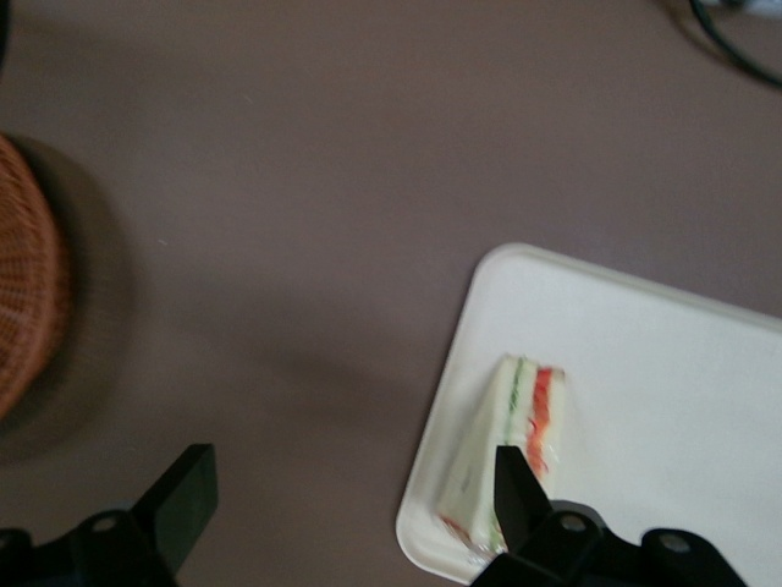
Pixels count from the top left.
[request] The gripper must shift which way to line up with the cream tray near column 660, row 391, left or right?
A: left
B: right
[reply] B
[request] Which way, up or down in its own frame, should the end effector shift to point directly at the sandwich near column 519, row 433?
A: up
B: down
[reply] B
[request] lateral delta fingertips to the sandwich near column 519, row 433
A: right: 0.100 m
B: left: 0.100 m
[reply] A
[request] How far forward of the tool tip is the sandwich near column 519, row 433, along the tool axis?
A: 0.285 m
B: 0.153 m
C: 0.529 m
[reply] B
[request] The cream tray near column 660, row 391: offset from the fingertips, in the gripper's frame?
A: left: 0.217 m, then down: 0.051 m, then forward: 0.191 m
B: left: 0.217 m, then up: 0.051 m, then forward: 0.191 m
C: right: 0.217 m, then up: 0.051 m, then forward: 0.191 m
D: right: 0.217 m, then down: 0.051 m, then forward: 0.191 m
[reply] D
